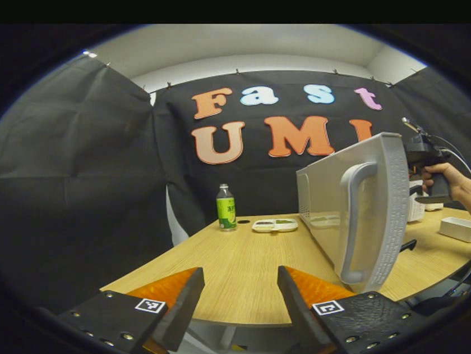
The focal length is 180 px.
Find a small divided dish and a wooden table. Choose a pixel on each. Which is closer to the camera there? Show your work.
Small divided dish: pixel (275, 225), depth ≈ 64.5 cm
Wooden table: pixel (243, 263), depth ≈ 36.3 cm
Comparison: 36.3 < 64.5
Answer: wooden table
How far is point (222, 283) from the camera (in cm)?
28.3
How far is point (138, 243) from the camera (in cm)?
78.7
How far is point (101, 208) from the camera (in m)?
0.604
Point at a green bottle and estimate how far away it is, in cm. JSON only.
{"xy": [226, 207], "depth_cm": 62.1}
